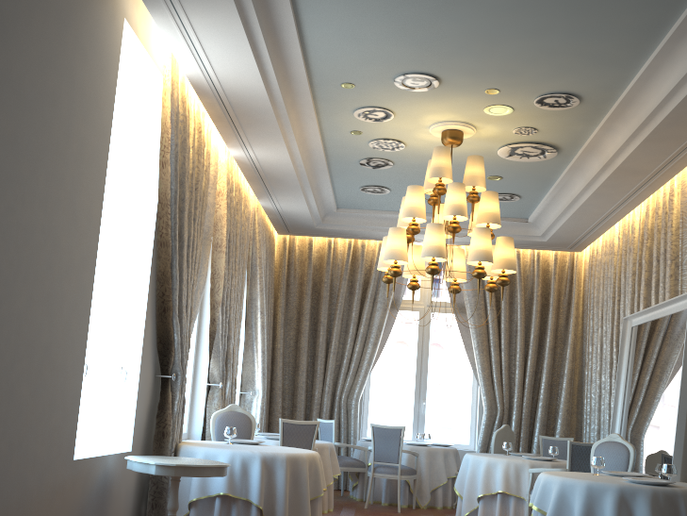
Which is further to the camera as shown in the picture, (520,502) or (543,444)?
(543,444)

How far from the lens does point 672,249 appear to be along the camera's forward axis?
9.55m

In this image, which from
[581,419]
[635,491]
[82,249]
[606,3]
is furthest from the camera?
[581,419]

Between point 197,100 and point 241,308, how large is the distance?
3.24m

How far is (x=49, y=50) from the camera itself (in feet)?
16.5

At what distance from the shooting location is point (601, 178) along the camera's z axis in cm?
974

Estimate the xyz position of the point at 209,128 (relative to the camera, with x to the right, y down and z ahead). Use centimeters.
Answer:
(-145, -140, 909)

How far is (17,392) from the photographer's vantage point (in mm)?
4804

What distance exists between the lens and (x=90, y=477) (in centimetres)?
612

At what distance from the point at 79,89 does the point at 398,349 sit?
15.5 m

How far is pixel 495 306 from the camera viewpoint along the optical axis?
13.5 meters

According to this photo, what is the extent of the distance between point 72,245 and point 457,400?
51.3 ft

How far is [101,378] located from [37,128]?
297cm

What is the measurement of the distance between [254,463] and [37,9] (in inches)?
167

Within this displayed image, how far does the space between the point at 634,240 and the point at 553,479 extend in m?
4.85

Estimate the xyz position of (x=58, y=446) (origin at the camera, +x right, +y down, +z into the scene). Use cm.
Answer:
(-189, 125, 547)

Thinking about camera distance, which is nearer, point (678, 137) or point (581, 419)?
point (678, 137)

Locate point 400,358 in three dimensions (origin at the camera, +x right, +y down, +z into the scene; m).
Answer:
(1.37, 2.45, 20.29)

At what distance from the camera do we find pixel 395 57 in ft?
24.1

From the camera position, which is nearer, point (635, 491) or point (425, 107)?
point (635, 491)

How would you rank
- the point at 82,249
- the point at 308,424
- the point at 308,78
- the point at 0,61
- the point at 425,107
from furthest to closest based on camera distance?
the point at 308,424 → the point at 425,107 → the point at 308,78 → the point at 82,249 → the point at 0,61

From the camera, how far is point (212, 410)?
32.6 ft

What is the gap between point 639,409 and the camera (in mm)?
9334
